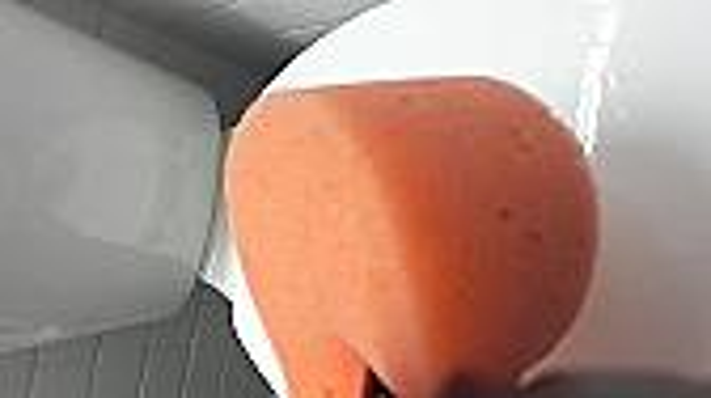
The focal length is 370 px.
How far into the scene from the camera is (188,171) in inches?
19.38

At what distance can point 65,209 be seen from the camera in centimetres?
40.6

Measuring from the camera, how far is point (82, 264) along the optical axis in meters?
0.430

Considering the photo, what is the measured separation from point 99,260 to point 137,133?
0.523ft

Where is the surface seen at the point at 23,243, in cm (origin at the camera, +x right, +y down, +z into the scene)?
(-33.8, 4.3, 38.5)

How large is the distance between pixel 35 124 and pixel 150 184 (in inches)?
4.97

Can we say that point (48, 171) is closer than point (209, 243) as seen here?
Yes

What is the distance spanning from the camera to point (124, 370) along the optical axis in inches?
26.67

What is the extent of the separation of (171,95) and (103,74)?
0.255ft

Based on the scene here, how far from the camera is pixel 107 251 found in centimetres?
44.5

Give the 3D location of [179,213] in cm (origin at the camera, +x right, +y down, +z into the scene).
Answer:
(-22.0, 1.5, 49.2)

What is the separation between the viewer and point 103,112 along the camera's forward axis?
41.8 centimetres

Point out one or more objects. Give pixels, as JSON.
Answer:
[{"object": "glossy lid", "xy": [658, 158]}, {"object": "sponge", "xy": [412, 234]}]

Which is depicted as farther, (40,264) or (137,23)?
(137,23)

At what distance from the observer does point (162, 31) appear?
575 mm

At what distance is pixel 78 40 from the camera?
15.95 inches

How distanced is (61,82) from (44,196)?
4.82 inches
